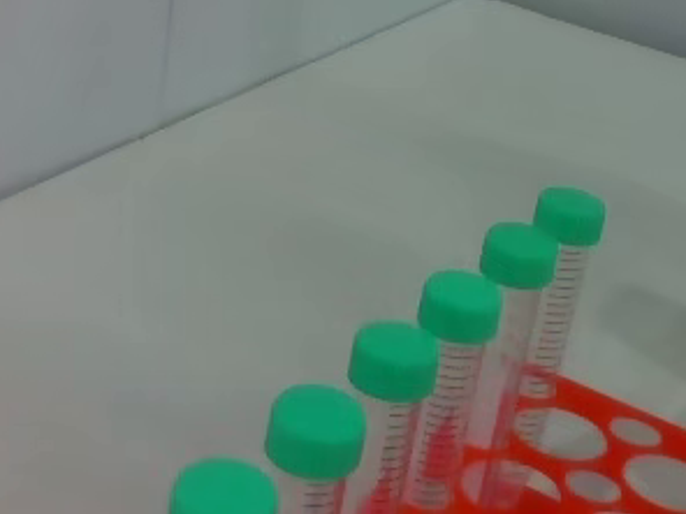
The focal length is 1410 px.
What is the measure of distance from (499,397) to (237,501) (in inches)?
5.86

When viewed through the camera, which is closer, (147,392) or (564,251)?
(564,251)

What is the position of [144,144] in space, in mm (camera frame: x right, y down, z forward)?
(-95, -54, 678)

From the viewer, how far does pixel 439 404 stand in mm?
361

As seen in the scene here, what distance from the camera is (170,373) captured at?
51.2 centimetres

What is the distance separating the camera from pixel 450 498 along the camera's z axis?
382 mm

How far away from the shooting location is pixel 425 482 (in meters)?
0.37

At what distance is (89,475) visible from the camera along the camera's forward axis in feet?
1.49

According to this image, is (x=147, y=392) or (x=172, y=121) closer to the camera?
(x=147, y=392)

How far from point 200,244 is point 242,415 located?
12.3cm

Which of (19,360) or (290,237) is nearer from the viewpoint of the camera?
(19,360)

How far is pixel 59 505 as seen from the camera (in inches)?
17.32

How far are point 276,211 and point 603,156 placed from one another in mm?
213

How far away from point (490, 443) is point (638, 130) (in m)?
0.44

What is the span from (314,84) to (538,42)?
20.0 centimetres

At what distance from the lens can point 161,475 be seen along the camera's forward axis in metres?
0.46

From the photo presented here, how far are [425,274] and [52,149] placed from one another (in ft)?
0.57

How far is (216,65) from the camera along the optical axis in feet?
2.36

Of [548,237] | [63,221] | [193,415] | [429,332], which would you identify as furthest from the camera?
[63,221]

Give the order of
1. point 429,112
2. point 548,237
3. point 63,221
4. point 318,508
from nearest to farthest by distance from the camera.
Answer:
point 318,508 < point 548,237 < point 63,221 < point 429,112

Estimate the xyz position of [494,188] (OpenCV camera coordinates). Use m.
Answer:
(0.076, -0.034, 0.700)

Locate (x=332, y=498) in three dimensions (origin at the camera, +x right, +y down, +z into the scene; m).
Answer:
(-0.002, 0.051, 0.301)

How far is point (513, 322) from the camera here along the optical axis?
389 mm
